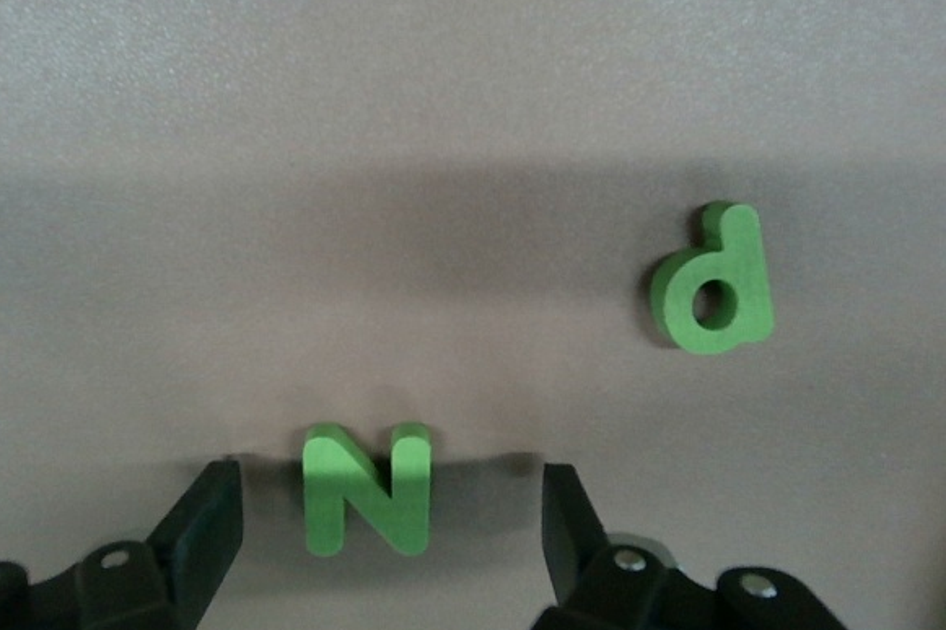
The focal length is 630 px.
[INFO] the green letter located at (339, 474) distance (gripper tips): 27 mm
